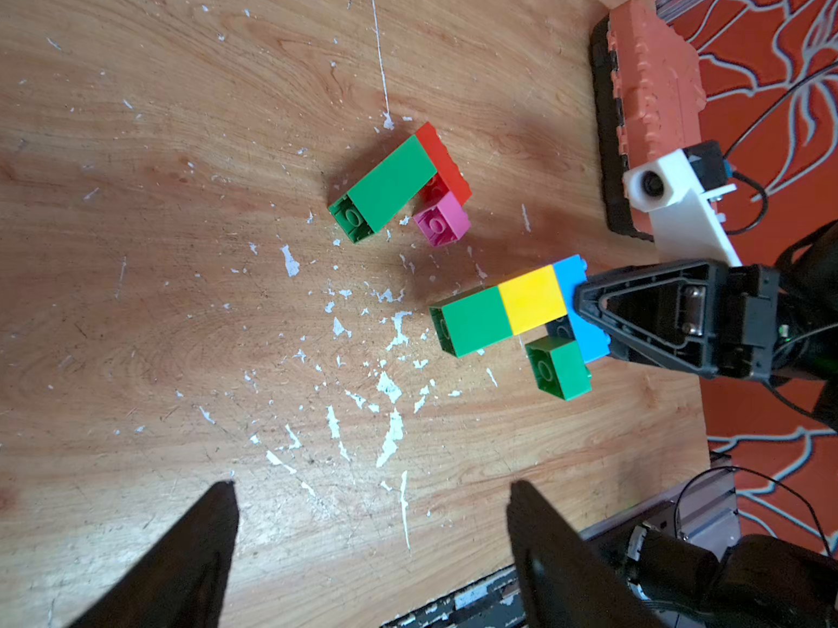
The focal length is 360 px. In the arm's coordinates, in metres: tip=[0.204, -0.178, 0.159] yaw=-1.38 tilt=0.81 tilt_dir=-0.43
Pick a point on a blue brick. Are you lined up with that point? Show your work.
Blue brick: at (569, 271)
Going straight down, the gripper lands at: (245, 419)
Error right in the picture ≈ 0.176 m
Error up in the picture ≈ 0.084 m
Picture right, in the arm's axes = (cos(yaw), sin(yaw)) = (cos(-1.38), sin(-1.38)) = (0.190, -0.982)
Picture up, in the arm's axes = (-sin(yaw), cos(yaw)) = (0.982, 0.190)
Move = error right × picture right + error up × picture up = 0.176 × (0.190, -0.982) + 0.084 × (0.982, 0.190) = (0.116, -0.157) m
New position = tip + move = (0.204, -0.178) + (0.116, -0.157) = (0.320, -0.335) m
Distance to move = √(0.116² + (-0.157)²) = 0.195 m
Lined up (within 0.02 m)? 0.195 ≥ 0.02, so no
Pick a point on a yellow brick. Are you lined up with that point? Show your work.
Yellow brick: at (533, 299)
Going straight down, the gripper lands at: (245, 419)
Error right in the picture ≈ 0.152 m
Error up in the picture ≈ 0.066 m
Picture right, in the arm's axes = (cos(yaw), sin(yaw)) = (cos(-1.38), sin(-1.38)) = (0.190, -0.982)
Picture up, in the arm's axes = (-sin(yaw), cos(yaw)) = (0.982, 0.190)
Move = error right × picture right + error up × picture up = 0.152 × (0.190, -0.982) + 0.066 × (0.982, 0.190) = (0.094, -0.137) m
New position = tip + move = (0.204, -0.178) + (0.094, -0.137) = (0.298, -0.315) m
Distance to move = √(0.094² + (-0.137)²) = 0.166 m
Lined up (within 0.02 m)? 0.166 ≥ 0.02, so no
